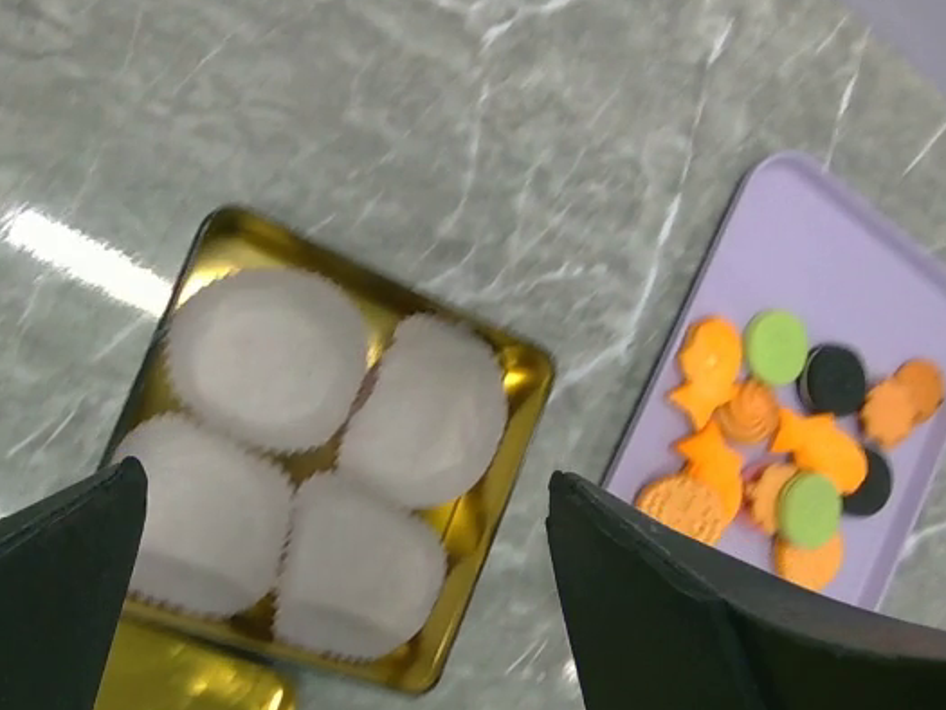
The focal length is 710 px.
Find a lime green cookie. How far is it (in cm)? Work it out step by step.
Pixel: (777, 345)
Edges: (776, 310), (776, 384)
Size in the image = 384 - 310 = 74 px
Actual size: about 4.4 cm
Distance from the camera = focal length * actual size / size in the image = 710 * 4.4 / 74 = 42.2 cm
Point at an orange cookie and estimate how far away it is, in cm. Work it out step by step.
Pixel: (676, 501)
Edges: (647, 486), (725, 524)
Size in the image = sqrt((725 - 647)^2 + (524 - 486)^2) = 87 px
Actual size: about 4.8 cm
Distance from the camera = focal length * actual size / size in the image = 710 * 4.8 / 87 = 39.2 cm
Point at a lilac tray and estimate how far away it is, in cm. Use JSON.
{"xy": [804, 249], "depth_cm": 42.8}
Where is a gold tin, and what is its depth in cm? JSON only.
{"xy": [236, 240], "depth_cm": 30.4}
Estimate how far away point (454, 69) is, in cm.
36.2
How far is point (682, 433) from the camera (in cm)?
40.6
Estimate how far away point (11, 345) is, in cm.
30.9
